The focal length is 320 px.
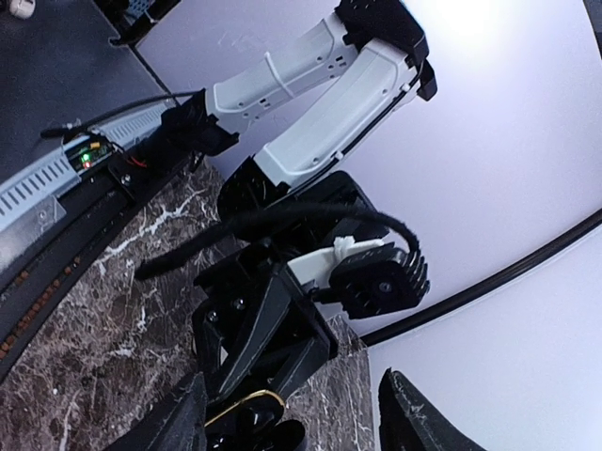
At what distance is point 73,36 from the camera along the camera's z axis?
39.7cm

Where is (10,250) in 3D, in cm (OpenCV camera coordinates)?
(-25.7, 2.2, 21.6)

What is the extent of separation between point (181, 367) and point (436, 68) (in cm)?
67.3

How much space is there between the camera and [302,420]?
466 millimetres

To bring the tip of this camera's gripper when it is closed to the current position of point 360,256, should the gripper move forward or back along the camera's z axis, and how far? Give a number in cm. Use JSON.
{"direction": "forward", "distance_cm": 9.0}

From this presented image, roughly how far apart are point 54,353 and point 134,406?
96 mm

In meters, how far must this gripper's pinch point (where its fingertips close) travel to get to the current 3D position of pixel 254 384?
0.052

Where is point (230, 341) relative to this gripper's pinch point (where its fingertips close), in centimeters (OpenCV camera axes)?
(-3.8, 1.9, 9.3)

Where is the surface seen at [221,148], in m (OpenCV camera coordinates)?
(-0.096, -0.105, 0.423)

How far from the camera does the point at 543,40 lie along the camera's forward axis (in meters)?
0.471

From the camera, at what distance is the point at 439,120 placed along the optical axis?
60.4 cm

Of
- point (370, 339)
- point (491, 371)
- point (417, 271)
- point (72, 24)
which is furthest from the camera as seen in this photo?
point (370, 339)

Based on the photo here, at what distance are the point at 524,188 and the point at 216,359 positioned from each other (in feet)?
2.684

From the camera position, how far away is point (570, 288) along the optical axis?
612mm

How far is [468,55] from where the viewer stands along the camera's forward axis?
524mm

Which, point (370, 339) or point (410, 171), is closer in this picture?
point (410, 171)

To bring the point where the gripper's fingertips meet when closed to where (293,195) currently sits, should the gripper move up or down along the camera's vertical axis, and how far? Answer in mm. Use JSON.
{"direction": "up", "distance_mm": 80}

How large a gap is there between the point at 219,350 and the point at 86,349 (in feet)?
0.571

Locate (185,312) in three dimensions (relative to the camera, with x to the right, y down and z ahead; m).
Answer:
(-0.136, 0.111, 0.389)

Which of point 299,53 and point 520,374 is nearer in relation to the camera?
point 299,53

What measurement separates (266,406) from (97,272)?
0.266m

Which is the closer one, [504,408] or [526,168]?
[504,408]

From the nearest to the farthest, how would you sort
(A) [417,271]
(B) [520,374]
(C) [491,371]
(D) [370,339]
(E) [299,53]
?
(A) [417,271] < (E) [299,53] < (B) [520,374] < (C) [491,371] < (D) [370,339]

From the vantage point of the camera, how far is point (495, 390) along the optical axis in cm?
57.6

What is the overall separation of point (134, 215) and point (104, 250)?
78 millimetres

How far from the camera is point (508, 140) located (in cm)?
60.6

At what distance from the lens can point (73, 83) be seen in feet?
1.205
